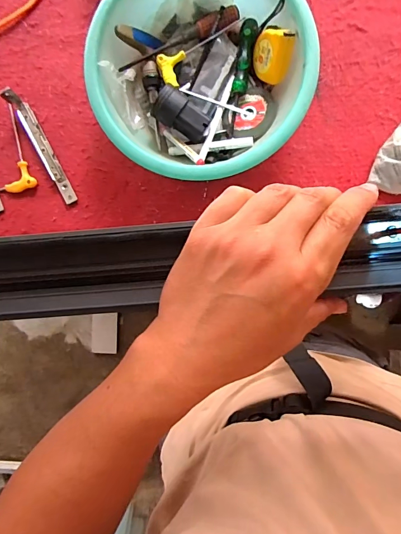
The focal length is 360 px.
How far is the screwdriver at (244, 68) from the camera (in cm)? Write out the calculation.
Opposite edges: (251, 18), (230, 132)
True size parallel to the image plane ≈ 18.3 cm
Size in the image = sqrt((251 - 230)^2 + (132 - 18)^2) = 116 px
Depth = focal length * true size / size in the image = 360 * 18.3 / 116 = 56.8 cm
